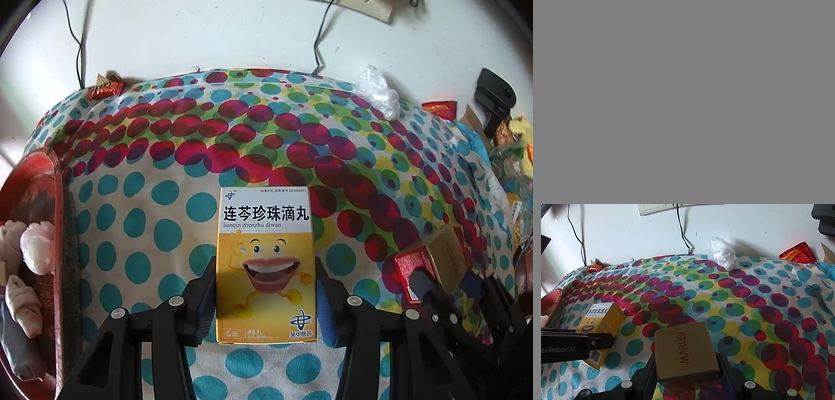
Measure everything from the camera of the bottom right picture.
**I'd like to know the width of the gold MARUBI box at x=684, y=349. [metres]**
~0.041 m

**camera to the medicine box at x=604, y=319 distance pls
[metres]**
~0.157 m

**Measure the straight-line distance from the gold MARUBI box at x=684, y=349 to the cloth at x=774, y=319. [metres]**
~0.120 m

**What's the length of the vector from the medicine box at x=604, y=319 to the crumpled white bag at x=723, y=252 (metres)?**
~0.208 m

